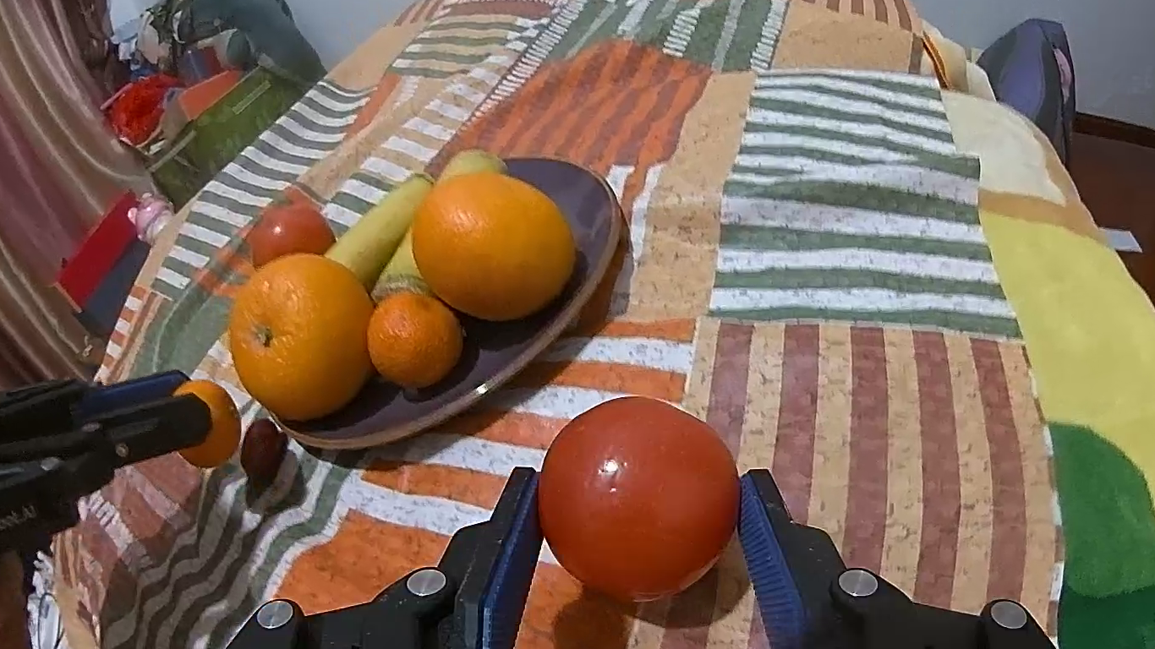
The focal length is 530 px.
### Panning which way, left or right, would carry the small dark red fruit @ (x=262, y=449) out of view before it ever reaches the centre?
right

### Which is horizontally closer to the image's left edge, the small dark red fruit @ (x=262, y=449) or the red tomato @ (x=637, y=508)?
the small dark red fruit

